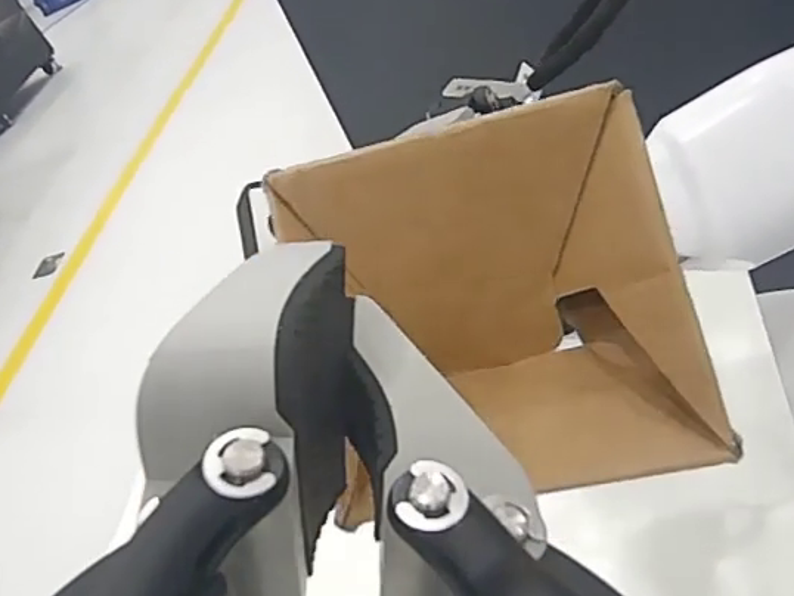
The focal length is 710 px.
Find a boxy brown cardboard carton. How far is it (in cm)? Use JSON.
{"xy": [517, 227], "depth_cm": 15.8}
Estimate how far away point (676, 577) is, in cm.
45.2
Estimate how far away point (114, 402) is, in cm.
195.4
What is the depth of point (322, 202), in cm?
15.8
